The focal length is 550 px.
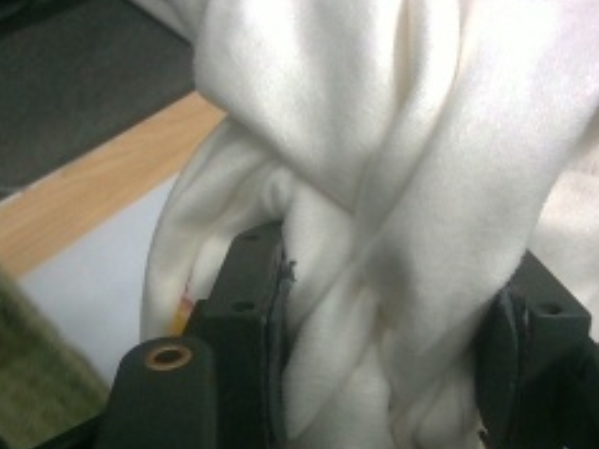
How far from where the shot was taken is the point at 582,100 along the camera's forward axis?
0.079 metres

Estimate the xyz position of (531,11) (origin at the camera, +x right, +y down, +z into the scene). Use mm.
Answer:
(36, -33, 85)

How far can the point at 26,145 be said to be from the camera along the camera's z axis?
1431 millimetres

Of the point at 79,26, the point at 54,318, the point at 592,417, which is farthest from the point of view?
the point at 79,26

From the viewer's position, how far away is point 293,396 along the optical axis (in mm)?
93

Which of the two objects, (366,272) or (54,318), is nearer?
(366,272)

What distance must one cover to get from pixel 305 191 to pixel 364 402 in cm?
3.8

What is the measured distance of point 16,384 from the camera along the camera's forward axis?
343mm

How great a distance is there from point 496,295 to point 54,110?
1.617m

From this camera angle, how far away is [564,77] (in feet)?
0.264

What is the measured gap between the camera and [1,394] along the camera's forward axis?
339 mm

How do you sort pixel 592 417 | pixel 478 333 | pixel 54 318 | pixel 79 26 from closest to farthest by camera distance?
pixel 592 417, pixel 478 333, pixel 54 318, pixel 79 26

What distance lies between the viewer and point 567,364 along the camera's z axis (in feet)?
0.244

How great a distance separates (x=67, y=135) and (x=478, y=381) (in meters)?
1.524

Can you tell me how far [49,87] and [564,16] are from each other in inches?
66.77

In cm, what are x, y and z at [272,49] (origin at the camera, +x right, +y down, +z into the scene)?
(-0.4, -3.0, 9.5)

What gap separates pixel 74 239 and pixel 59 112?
121.4 cm

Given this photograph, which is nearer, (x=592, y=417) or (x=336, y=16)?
(x=592, y=417)

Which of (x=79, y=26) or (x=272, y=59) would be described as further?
(x=79, y=26)

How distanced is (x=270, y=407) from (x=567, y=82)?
2.55 inches

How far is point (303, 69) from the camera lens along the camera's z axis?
9.4cm

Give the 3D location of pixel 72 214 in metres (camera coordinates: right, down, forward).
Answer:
(-0.185, -0.008, 0.458)

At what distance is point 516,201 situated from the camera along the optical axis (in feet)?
0.265
